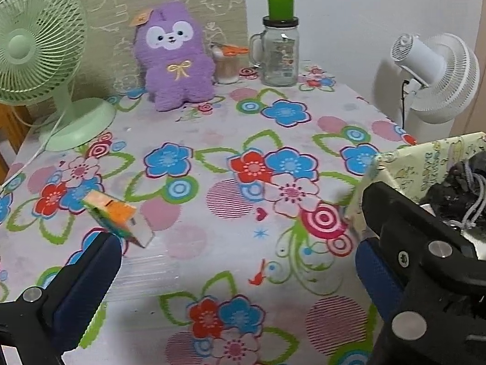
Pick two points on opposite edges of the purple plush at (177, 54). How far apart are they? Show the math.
Actual size ~ 12.9 cm
Endpoints: (141, 66), (205, 46)
Size in pixels = sqrt((205 - 141)**2 + (66 - 46)**2) = 67 px
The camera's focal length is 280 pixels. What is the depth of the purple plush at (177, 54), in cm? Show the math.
Depth = focal length * actual size / size in pixels = 280 * 12.9 / 67 = 53.9 cm
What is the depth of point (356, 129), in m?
0.439
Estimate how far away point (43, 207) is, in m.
0.337
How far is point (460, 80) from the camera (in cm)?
55.8
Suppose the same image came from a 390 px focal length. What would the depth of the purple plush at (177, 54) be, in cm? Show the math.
Depth = focal length * actual size / size in pixels = 390 * 12.9 / 67 = 75.1 cm
